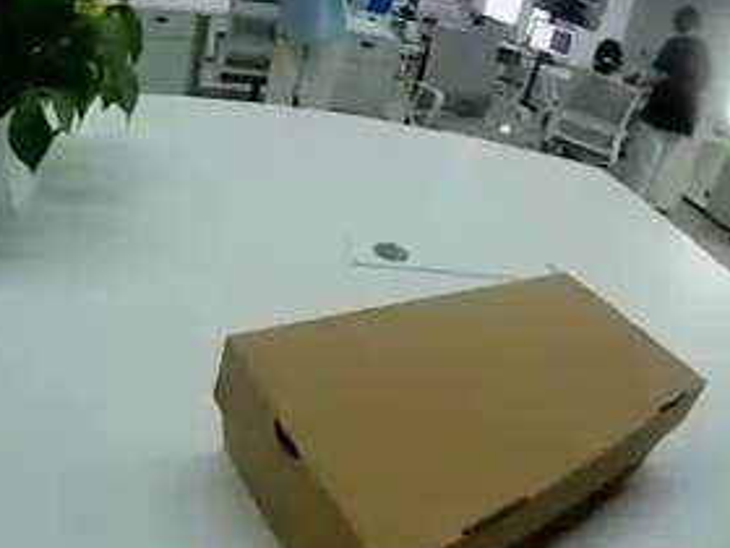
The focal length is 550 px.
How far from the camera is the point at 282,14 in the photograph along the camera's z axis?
248.5cm

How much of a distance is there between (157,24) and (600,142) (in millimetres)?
2681

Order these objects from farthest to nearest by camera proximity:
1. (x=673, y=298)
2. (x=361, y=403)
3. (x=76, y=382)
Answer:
1. (x=673, y=298)
2. (x=76, y=382)
3. (x=361, y=403)

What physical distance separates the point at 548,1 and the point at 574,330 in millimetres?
3460

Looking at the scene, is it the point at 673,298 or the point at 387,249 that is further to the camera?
the point at 673,298

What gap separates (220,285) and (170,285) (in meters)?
0.05

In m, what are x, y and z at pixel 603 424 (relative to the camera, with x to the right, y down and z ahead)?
(0.135, 0.084, 0.282)

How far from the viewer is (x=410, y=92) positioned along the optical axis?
9.549 feet

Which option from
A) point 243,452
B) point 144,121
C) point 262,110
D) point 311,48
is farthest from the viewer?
point 311,48

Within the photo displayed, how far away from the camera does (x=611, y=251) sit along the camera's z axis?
77.4cm

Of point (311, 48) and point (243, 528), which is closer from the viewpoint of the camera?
point (243, 528)

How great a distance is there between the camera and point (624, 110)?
9.581 ft

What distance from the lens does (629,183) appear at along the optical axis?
3265 millimetres

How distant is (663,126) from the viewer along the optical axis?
2964 millimetres

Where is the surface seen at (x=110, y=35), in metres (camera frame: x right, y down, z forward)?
(-0.262, -0.244, 0.480)

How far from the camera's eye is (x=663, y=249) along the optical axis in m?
0.86

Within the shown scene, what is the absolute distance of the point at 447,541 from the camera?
0.20 metres

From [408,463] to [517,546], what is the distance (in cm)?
13.2

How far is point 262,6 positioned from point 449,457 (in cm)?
294.0

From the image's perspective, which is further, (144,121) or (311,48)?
(311,48)

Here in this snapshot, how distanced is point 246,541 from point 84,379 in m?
0.17

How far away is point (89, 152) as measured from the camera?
2.294 feet

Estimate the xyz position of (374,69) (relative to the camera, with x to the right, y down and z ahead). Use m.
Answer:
(0.033, -1.168, 2.988)
